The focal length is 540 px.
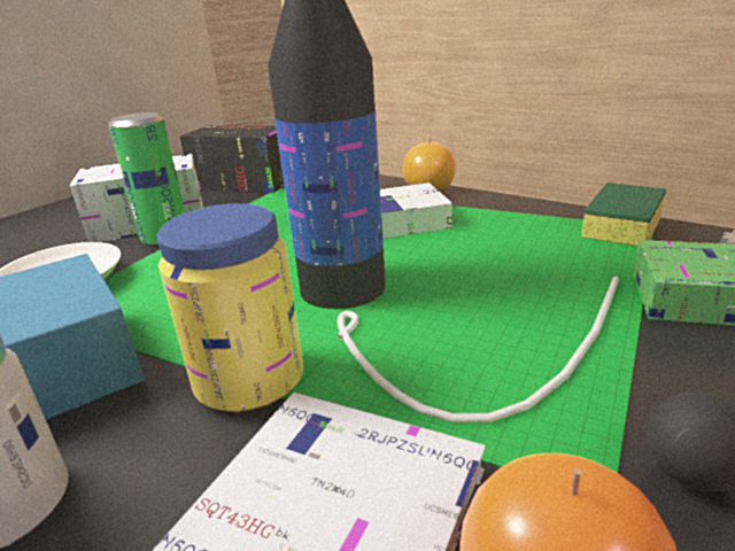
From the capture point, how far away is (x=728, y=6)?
0.630 metres

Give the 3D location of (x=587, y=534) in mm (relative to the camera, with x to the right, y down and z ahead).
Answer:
(70, 83, 173)

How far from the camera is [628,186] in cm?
56.6

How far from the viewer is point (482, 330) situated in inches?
15.79

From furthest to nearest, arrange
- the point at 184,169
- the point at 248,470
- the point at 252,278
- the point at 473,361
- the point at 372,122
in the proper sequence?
the point at 184,169
the point at 372,122
the point at 473,361
the point at 252,278
the point at 248,470

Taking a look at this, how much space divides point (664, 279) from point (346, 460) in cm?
26.4

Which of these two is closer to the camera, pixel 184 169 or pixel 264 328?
pixel 264 328

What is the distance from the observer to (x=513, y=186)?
88.6 centimetres

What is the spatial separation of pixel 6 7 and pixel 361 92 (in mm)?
569

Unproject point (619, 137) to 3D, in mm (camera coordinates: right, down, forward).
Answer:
(354, -194, 758)

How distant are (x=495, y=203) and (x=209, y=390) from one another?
42.7 centimetres

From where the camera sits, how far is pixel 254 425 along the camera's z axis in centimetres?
32.9

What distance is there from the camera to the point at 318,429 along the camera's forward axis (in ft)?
0.973

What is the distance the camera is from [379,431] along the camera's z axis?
0.960ft

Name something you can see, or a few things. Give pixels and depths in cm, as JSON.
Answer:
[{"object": "sponge", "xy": [624, 214], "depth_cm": 50.1}, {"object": "box", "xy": [236, 157], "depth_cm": 72.1}, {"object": "can", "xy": [147, 171], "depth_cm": 54.7}]

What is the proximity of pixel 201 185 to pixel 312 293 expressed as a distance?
0.395 m

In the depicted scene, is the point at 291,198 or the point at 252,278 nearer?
the point at 252,278

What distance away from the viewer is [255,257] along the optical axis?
299 mm
